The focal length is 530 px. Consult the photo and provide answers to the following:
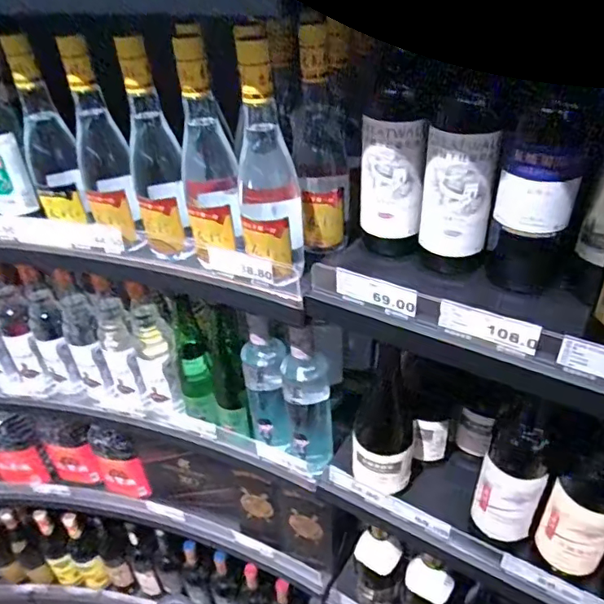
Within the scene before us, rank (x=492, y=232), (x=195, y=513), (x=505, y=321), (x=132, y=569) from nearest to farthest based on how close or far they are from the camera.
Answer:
(x=505, y=321) → (x=492, y=232) → (x=195, y=513) → (x=132, y=569)

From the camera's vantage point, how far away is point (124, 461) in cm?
114.0

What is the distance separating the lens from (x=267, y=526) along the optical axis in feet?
3.34

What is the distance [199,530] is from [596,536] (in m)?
0.81

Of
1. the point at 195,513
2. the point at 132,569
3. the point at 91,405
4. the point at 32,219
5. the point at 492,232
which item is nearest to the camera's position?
the point at 492,232

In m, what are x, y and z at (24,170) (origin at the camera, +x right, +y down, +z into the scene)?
(-0.378, -0.179, 0.723)

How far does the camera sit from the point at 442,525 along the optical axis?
2.336 ft

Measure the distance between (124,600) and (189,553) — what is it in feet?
1.29

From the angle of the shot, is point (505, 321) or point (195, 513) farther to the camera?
point (195, 513)

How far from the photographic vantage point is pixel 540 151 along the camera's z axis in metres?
0.48

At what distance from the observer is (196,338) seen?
0.85 metres

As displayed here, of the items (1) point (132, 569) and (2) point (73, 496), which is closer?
(2) point (73, 496)

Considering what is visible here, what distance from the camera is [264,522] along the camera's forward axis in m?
1.01

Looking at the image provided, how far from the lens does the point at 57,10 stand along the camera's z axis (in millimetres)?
579

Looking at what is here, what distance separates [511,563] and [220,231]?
0.55 meters

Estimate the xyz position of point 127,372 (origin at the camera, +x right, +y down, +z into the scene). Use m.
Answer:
(-0.299, 0.121, 0.907)

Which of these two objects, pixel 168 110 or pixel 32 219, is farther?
pixel 32 219

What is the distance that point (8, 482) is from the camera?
120.9cm

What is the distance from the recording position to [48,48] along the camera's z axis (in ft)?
2.04

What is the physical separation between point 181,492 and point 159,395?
1.048 feet

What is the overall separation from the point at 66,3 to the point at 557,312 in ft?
2.06

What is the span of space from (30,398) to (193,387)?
38.3 centimetres

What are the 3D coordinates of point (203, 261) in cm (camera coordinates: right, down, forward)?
(-12.5, -5.1, 67.4)
